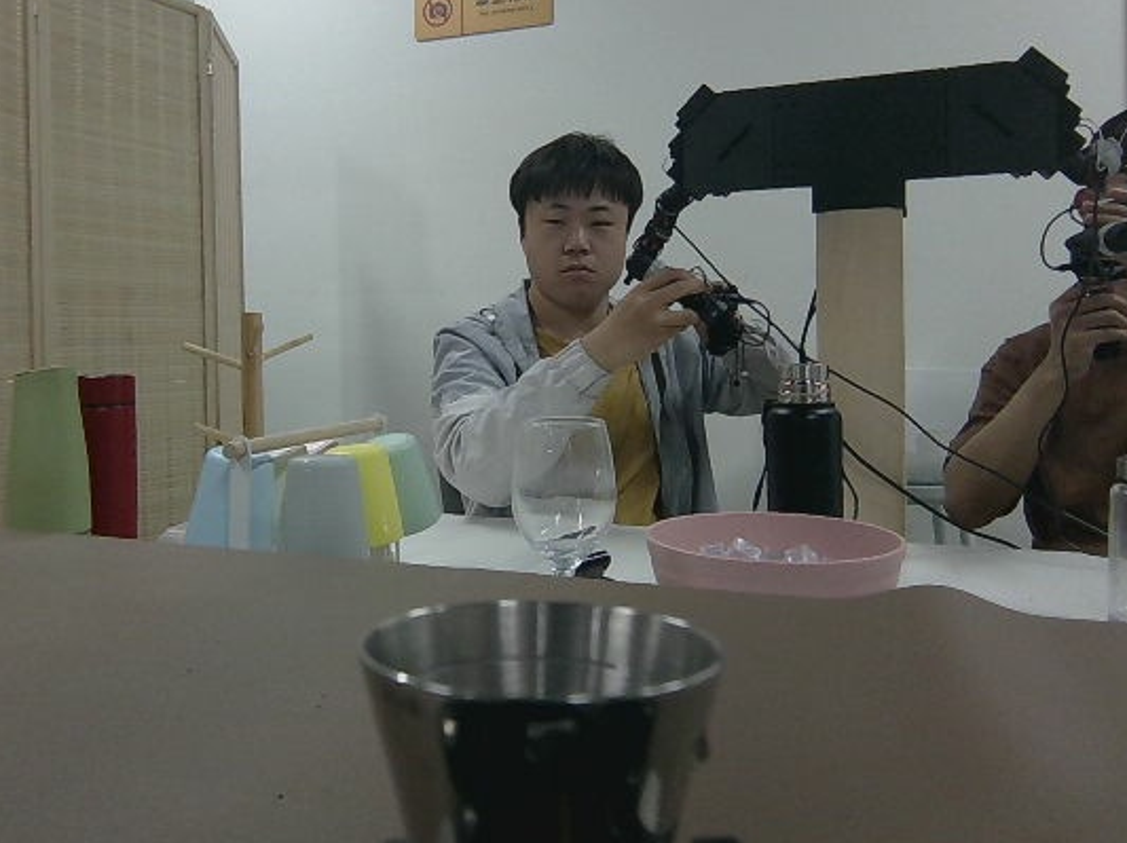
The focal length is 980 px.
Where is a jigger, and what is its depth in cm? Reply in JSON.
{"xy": [544, 723], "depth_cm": 16.5}
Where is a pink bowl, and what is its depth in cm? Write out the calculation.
Position in the image: (859, 563)
Edge pixels: (647, 543), (902, 563)
Span in the image = sqrt((902 - 647)**2 + (563 - 543)**2) = 256 px
Physical span ~ 18.3 cm
Distance from the camera = focal length * physical span / span in the image = 980 * 18.3 / 256 = 70.1 cm
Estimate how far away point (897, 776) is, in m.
0.341
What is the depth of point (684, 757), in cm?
18.3
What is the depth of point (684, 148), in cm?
120.4
